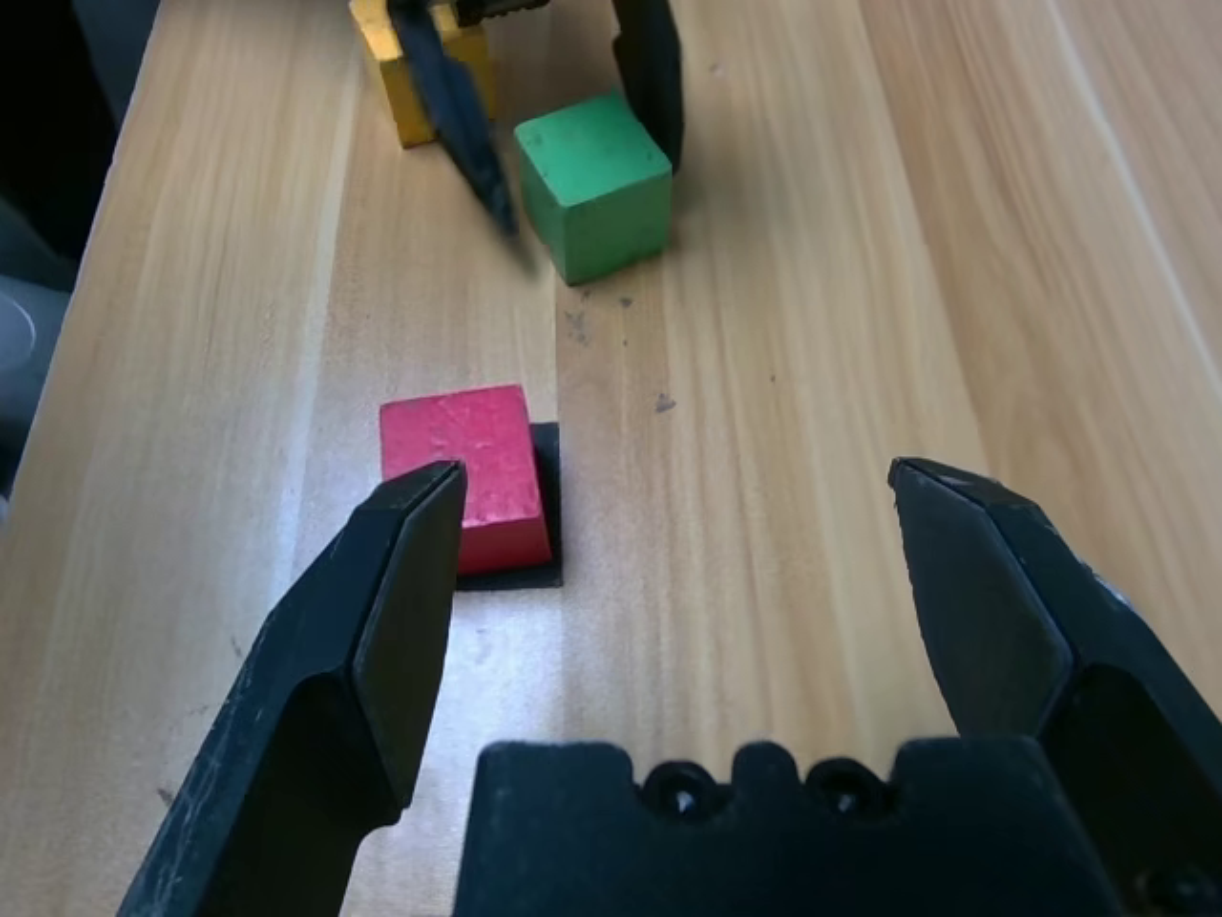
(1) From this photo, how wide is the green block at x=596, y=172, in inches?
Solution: ~2.1 inches
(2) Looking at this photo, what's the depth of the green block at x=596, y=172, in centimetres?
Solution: ~24.0 centimetres
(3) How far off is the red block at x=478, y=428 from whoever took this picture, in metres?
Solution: ~0.199 metres
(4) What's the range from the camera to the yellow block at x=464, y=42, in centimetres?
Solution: ~27.6 centimetres
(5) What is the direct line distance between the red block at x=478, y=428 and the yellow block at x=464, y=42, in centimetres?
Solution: ~16.5 centimetres
